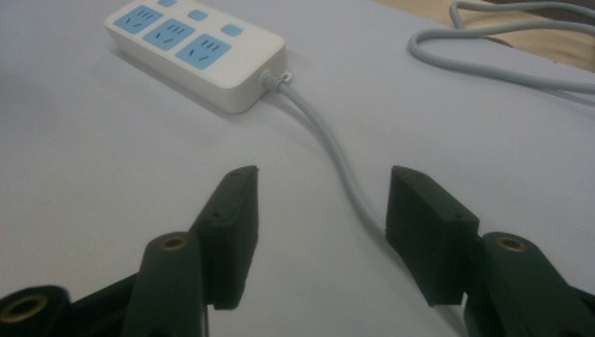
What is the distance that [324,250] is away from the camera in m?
0.18

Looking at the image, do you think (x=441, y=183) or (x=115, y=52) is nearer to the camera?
(x=441, y=183)

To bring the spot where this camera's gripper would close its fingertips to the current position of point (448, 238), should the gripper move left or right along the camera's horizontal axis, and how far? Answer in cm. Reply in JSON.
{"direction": "right", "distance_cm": 2.6}

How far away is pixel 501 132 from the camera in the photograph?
0.22 meters

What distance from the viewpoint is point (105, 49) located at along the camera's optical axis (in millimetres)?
298

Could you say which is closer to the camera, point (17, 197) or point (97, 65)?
point (17, 197)

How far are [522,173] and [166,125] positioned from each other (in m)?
0.26

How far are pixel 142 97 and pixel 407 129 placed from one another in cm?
22.0

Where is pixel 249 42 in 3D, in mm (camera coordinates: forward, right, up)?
(244, -38, 100)

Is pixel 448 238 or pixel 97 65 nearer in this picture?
pixel 448 238

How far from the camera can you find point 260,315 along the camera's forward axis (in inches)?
6.63

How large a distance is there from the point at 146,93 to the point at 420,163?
230 millimetres

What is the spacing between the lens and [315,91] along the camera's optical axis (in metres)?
0.25

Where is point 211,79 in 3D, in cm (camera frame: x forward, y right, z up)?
(22.3, -6.3, 6.5)

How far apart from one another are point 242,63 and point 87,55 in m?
0.18

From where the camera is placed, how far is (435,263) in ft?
0.24

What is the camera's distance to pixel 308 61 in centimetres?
27.2

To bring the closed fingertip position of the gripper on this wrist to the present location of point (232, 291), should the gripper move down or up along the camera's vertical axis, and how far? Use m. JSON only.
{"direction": "down", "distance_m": 0.023}

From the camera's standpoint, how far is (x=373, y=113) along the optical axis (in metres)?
0.24

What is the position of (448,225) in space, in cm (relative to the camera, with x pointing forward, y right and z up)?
(6.9, 3.5, -1.3)

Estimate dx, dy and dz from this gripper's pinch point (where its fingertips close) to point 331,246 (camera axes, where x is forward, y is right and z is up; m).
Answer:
(0.074, 0.012, -0.041)

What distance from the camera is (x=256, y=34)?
0.25 meters

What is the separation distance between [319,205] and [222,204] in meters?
0.13

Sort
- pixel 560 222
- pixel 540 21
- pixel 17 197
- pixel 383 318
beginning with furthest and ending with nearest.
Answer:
1. pixel 540 21
2. pixel 17 197
3. pixel 560 222
4. pixel 383 318

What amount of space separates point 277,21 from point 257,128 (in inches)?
5.35

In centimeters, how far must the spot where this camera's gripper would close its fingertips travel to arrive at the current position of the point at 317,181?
9.7

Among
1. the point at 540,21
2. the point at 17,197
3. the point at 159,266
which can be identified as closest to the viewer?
the point at 159,266
